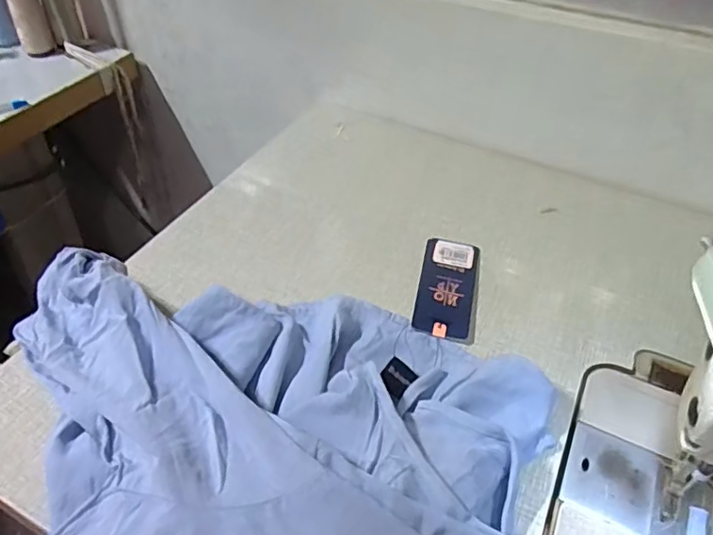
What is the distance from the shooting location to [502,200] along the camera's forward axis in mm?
582

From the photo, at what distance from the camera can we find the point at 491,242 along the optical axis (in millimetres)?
531

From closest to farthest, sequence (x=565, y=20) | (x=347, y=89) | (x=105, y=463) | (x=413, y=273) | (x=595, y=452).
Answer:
(x=105, y=463) → (x=595, y=452) → (x=413, y=273) → (x=565, y=20) → (x=347, y=89)

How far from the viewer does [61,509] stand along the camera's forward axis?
326mm

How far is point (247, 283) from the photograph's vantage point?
0.476m

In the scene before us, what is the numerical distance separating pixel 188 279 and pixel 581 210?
389 millimetres

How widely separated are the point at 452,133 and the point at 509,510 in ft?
1.467

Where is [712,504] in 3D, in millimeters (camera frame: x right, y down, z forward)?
(225, 150, 362)

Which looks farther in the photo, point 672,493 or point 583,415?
point 583,415

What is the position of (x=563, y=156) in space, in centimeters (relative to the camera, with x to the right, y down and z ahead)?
(22.6, -12.1, 61.8)

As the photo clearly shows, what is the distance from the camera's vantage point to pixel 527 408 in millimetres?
383

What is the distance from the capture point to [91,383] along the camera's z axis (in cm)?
36.7

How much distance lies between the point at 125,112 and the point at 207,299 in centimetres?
50.3

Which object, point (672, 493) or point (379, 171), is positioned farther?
point (379, 171)

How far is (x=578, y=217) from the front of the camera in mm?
564

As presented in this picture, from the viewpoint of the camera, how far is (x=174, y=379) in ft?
1.226

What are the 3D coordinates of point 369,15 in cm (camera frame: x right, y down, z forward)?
(1.5, -28.8, 63.8)

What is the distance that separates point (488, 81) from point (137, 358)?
46.5 cm

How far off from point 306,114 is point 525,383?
0.442 m

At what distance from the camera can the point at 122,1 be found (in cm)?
76.5

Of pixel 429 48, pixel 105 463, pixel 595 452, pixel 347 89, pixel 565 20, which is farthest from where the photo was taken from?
pixel 347 89

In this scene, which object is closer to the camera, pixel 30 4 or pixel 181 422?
pixel 181 422

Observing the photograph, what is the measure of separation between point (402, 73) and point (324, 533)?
0.514 meters
